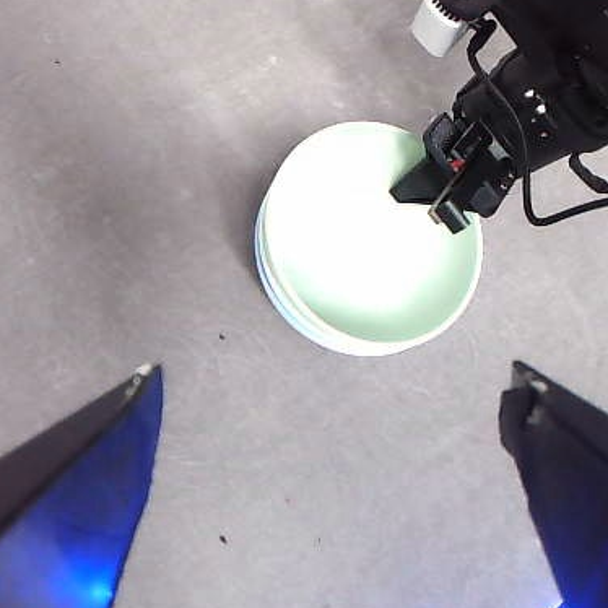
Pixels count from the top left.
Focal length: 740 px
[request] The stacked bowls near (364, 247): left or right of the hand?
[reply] right
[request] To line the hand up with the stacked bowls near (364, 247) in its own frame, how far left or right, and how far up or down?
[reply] right 1.8 cm and down 9.4 cm
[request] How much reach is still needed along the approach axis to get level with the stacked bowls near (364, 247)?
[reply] 31.5 cm
